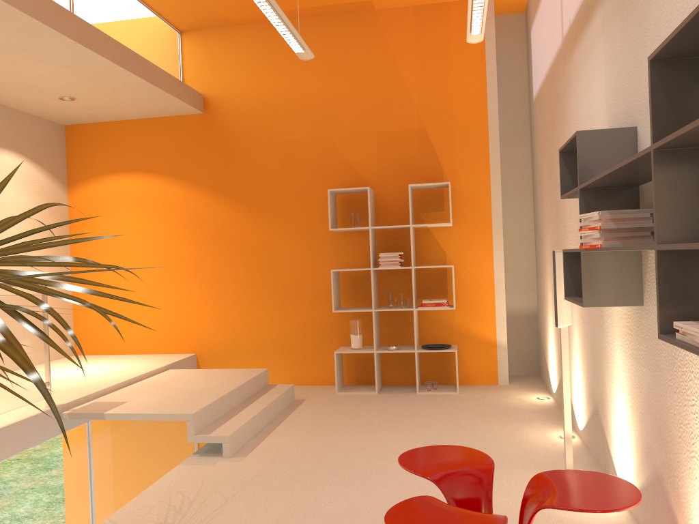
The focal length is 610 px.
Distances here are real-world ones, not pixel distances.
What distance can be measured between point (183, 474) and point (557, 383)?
3.14 metres

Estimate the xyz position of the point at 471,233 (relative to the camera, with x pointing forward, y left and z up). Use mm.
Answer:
(6052, -1218, 283)

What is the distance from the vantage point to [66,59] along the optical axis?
4704 millimetres

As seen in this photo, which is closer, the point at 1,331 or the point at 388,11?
the point at 1,331

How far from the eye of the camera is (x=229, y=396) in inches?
189

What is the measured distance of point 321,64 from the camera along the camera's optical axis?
630cm

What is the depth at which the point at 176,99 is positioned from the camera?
597 centimetres

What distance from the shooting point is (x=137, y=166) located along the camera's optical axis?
21.9ft

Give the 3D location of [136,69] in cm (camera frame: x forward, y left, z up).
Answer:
(517, 182, 165)

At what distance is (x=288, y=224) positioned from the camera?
6.38m

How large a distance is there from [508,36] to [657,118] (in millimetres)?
5241

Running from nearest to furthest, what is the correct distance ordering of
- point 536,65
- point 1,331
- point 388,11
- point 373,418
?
1. point 1,331
2. point 373,418
3. point 536,65
4. point 388,11

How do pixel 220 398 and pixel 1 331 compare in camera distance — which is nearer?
pixel 1 331

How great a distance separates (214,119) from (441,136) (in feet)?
7.96

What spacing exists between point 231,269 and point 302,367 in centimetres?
130

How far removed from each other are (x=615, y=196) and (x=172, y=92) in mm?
4466

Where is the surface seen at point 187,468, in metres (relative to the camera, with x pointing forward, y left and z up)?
(3.92, 1.05, -1.34)

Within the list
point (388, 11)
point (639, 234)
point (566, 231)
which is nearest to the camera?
point (639, 234)

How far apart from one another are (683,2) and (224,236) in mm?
5116

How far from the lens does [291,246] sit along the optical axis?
251 inches

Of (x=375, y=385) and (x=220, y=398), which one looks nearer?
(x=220, y=398)

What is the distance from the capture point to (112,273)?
22.1 feet

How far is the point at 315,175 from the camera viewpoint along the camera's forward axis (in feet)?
20.7
